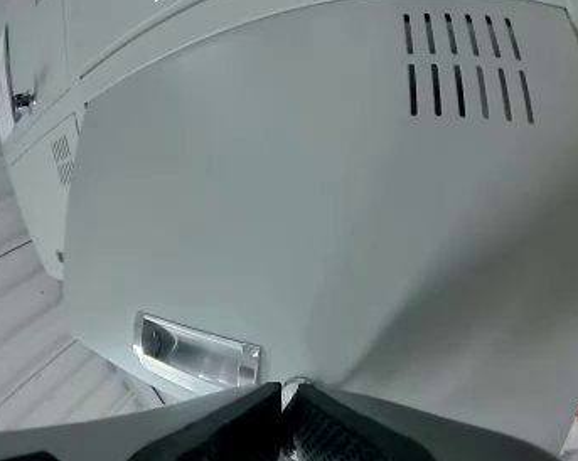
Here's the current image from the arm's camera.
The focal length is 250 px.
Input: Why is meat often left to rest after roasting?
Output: So it keeps its juices when cut
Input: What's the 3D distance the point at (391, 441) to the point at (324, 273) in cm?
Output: 7.9cm.
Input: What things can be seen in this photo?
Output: Pale cabinet doors, metal handle, vent slots, black gripper, pale striped surface
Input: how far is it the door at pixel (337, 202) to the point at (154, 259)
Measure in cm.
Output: 13.0cm.
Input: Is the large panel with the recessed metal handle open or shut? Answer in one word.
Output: Shut
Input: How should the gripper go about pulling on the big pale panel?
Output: Hook the recessed handle and pull gently
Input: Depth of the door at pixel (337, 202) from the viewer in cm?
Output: 12.1cm.
